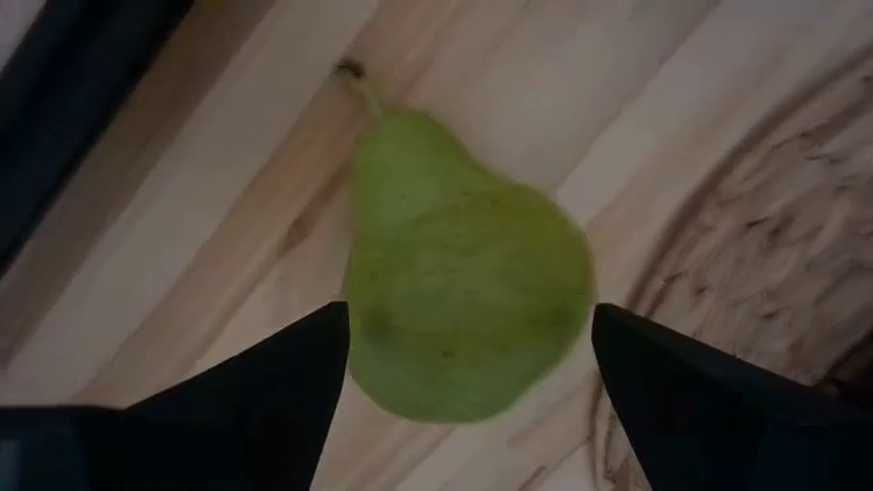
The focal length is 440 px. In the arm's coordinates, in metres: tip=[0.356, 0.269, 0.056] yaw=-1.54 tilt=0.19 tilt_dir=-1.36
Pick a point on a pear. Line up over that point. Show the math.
Pear: at (464, 274)
Going straight down, the gripper lands at: (480, 326)
Offset right in the image ≈ -0.004 m
Offset up in the image ≈ 0.013 m
Image right, in the arm's axes = (cos(yaw), sin(yaw)) = (cos(-1.54), sin(-1.54)) = (0.031, -1.000)
Image up, in the arm's axes = (-sin(yaw), cos(yaw)) = (1.000, 0.031)
Move = offset right · image right + offset up · image up = -0.004 · (0.031, -1.000) + 0.013 · (1.000, 0.031) = (0.013, 0.004) m
Goal = tip + move = (0.356, 0.269) + (0.013, 0.004) = (0.369, 0.273) m
Length of the move = √(0.013² + 0.004²) = 0.014 m
Already lined up (within 0.02 m)? 0.014 < 0.02, so yes
